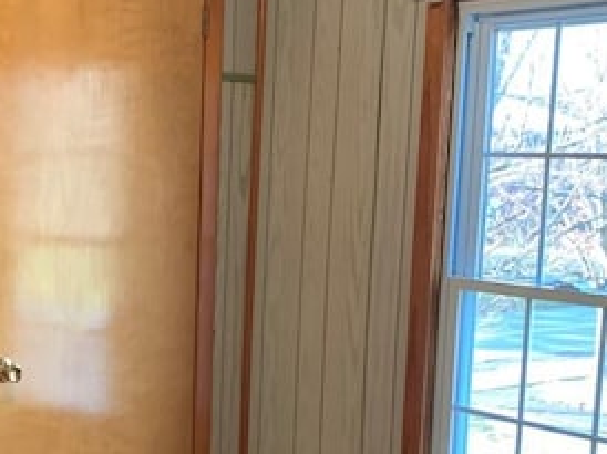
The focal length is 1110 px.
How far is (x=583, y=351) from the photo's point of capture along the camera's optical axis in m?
2.75

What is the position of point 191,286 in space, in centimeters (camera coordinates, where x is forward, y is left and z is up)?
(325, 33, -17)

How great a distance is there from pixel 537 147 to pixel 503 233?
23 centimetres

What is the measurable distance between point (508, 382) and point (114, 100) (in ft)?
4.15

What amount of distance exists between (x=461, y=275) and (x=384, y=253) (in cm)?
23

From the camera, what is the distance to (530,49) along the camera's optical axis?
9.39 ft

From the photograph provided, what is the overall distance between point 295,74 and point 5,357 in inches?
46.7

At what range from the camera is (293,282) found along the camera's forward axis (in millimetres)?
3301

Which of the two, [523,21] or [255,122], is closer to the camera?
[523,21]

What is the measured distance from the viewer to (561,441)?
2792mm

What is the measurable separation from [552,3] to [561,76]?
6.7 inches

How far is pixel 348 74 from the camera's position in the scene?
3.16m

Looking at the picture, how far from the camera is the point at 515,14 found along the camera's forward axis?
2.86 metres

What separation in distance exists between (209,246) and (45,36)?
80 cm

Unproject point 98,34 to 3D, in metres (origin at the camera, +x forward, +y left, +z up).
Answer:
(2.94, 0.54, 0.51)

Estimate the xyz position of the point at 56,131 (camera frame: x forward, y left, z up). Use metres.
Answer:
(2.85, 0.64, 0.25)

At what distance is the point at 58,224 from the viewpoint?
287cm

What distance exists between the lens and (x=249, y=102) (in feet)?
11.0

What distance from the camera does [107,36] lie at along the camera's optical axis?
296 centimetres
